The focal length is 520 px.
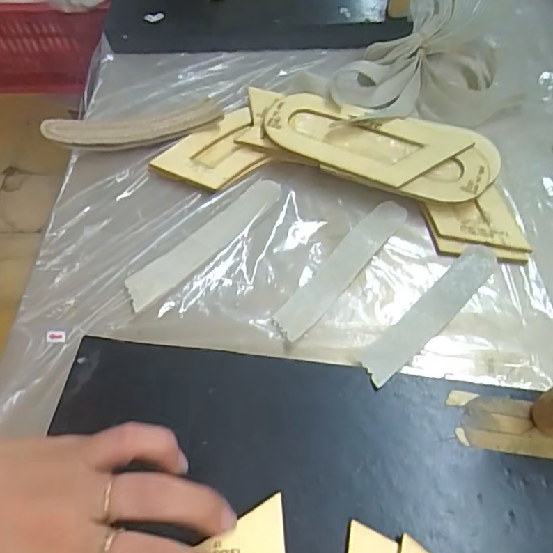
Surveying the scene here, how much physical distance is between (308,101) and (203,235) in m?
0.146

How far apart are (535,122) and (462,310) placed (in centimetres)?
21.1

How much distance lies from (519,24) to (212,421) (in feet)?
1.622

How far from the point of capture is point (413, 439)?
292 millimetres

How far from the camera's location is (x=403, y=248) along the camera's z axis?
388mm

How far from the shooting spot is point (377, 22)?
510 millimetres

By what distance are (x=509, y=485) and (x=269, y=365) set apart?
14.5cm

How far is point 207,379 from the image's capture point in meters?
0.311

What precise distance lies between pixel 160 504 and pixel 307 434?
10.2 centimetres

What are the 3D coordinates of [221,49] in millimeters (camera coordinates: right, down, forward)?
(-53, -220, 505)

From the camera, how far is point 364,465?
0.931 ft

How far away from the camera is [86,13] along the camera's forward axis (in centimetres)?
87.4

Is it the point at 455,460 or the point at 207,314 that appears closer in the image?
the point at 455,460

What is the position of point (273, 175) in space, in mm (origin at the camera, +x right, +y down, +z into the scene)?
(-3, -82, 425)

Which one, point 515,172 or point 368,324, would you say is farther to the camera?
point 515,172

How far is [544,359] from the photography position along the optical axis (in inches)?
13.02

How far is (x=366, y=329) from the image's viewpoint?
346 mm

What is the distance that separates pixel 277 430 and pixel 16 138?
5.030 ft

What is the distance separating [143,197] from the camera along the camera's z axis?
0.415 metres

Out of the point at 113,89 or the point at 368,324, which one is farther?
the point at 113,89

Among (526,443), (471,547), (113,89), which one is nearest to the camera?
(471,547)

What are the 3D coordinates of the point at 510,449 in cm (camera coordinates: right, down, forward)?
(12.9, 9.5, 28.8)

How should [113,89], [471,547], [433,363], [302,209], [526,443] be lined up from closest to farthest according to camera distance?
1. [471,547]
2. [526,443]
3. [433,363]
4. [302,209]
5. [113,89]
